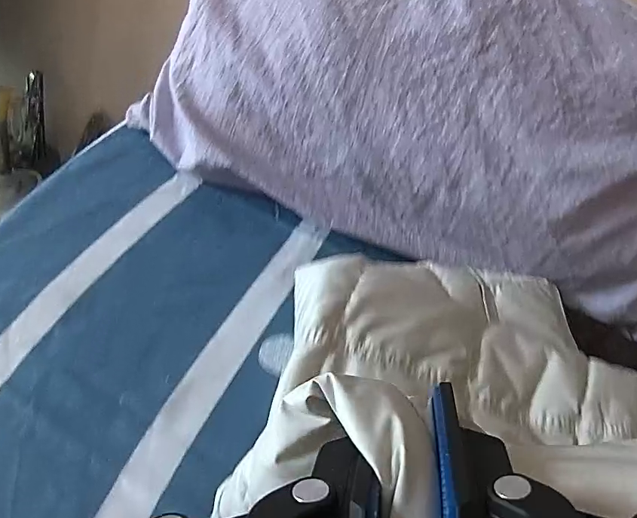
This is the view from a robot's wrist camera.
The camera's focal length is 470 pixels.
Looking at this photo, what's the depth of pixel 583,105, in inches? 13
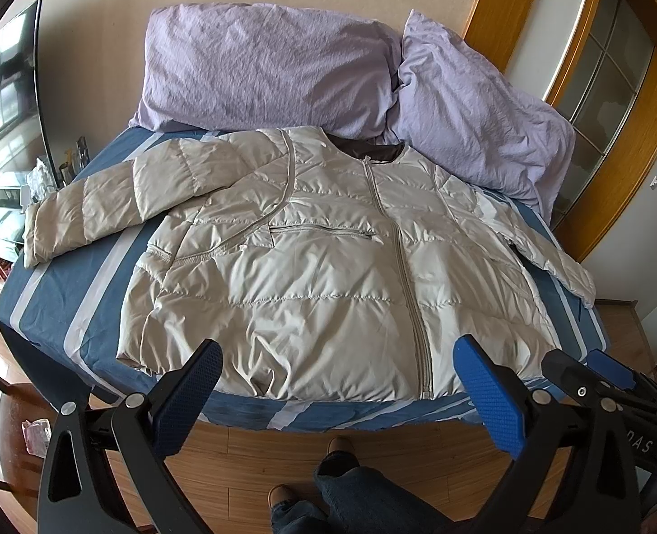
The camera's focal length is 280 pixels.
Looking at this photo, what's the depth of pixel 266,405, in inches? 10
